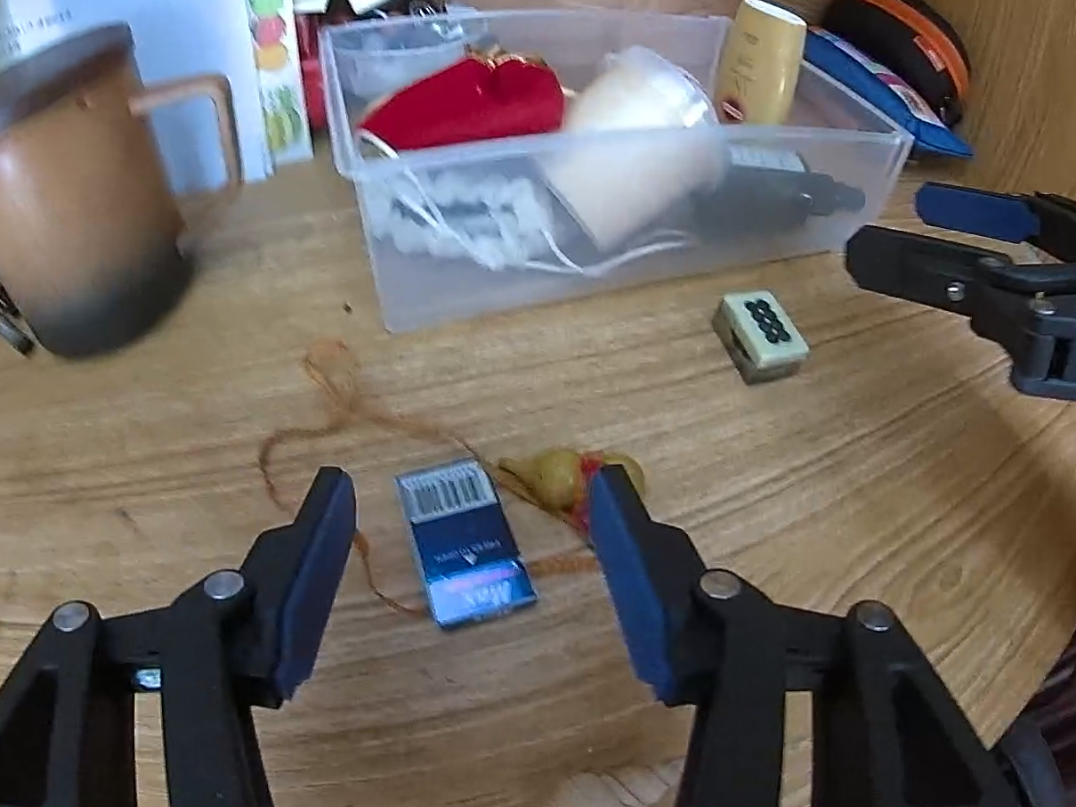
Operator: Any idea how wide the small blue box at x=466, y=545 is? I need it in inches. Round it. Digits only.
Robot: 1
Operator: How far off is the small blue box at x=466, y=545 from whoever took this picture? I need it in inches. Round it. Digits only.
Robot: 5
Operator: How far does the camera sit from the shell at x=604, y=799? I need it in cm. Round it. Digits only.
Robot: 9
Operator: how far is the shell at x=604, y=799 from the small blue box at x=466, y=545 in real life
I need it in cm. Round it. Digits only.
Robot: 8
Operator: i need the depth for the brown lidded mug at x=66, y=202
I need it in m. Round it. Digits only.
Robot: 0.14
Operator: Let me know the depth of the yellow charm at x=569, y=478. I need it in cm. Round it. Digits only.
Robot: 15
